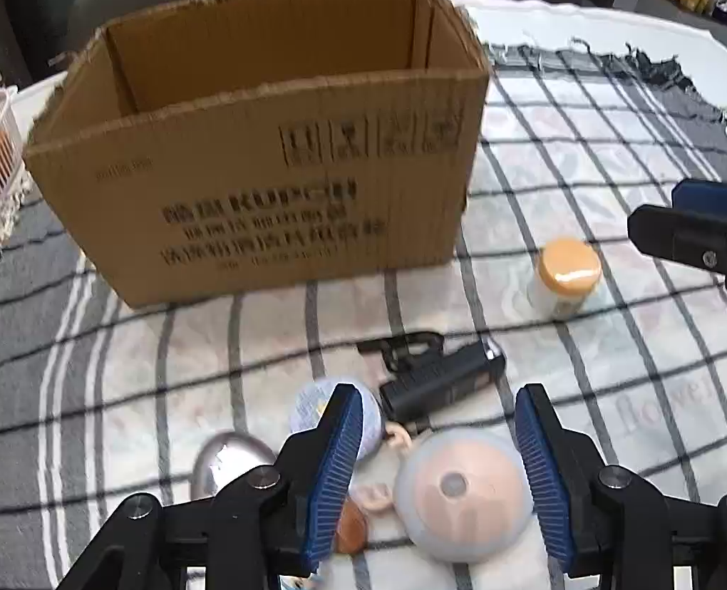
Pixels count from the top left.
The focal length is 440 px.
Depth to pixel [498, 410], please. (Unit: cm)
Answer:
23.9 centimeters
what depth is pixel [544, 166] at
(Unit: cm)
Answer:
34.2 centimeters
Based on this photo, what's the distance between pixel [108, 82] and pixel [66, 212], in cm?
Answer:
11.8 centimeters
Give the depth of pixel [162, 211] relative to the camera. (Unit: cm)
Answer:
20.7 centimeters
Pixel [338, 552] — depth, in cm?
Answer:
19.7 centimeters
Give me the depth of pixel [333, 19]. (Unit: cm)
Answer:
26.0 centimeters
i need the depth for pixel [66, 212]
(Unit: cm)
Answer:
19.3 centimeters
